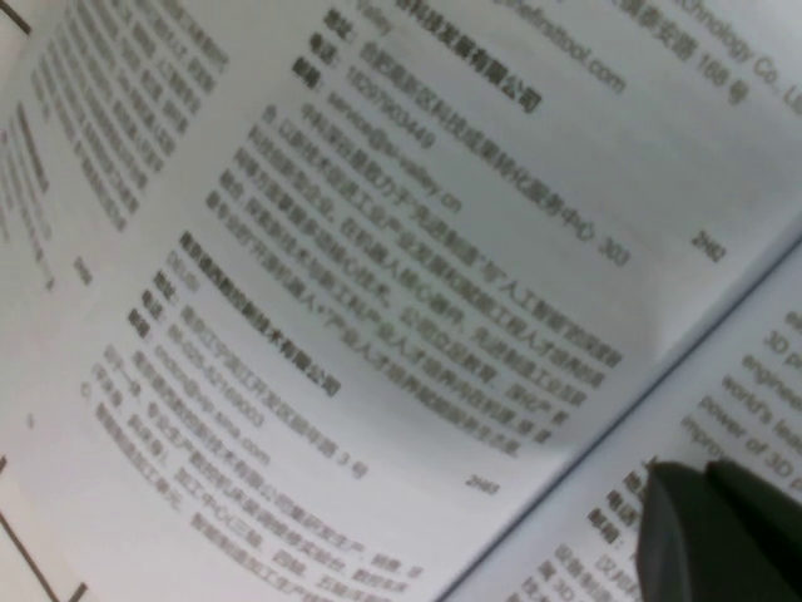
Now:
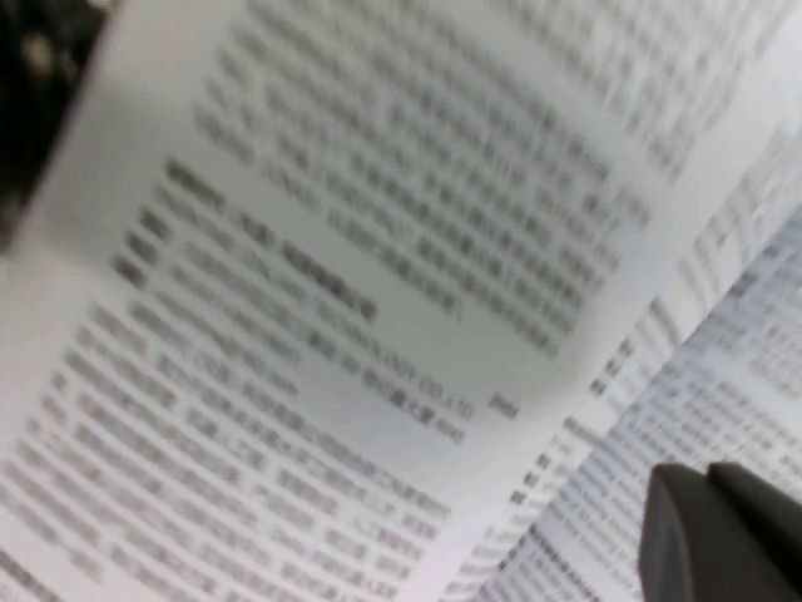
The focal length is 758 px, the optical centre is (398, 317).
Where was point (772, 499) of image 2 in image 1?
on the gripper
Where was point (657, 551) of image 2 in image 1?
on the gripper
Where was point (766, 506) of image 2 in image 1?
on the gripper
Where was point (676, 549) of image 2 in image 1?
on the gripper
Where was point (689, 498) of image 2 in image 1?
on the gripper
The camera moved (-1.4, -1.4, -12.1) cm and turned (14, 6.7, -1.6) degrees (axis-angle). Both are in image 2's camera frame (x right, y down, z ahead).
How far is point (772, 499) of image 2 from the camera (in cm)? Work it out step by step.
In image 1: it moves with the camera, so can't triangulate
Estimated depth ≈ 10.3 cm
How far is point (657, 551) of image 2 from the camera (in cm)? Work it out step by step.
In image 1: it moves with the camera, so can't triangulate
Estimated depth ≈ 11.2 cm
